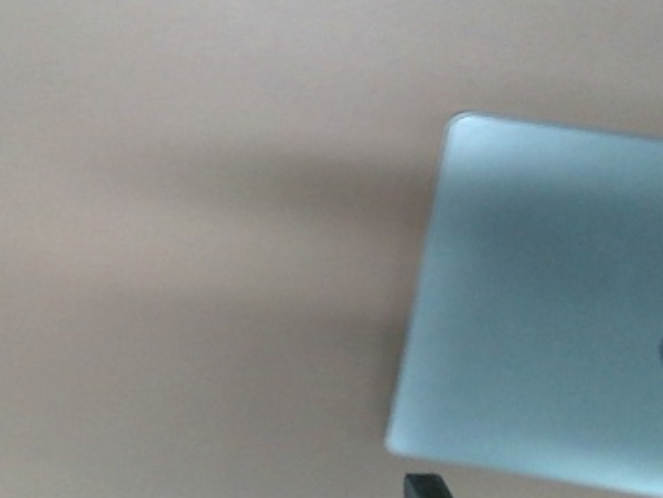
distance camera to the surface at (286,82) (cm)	39.0
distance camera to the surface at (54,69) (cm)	38.4
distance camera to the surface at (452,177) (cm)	40.4
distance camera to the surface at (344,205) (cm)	41.2
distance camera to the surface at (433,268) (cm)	42.1
